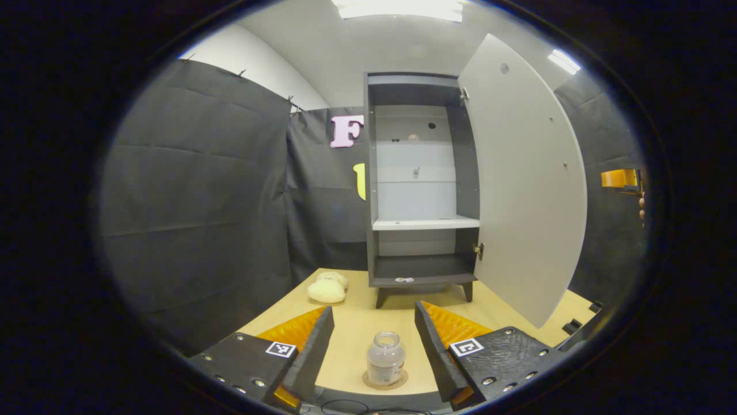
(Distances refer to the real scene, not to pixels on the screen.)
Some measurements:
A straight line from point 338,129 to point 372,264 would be 122.6 cm long.
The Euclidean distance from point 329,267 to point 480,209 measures 101.0 cm.
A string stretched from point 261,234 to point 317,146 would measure 83.0 cm.
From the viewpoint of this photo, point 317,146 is 129.3 cm away.
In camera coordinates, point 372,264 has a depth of 56.6 cm.
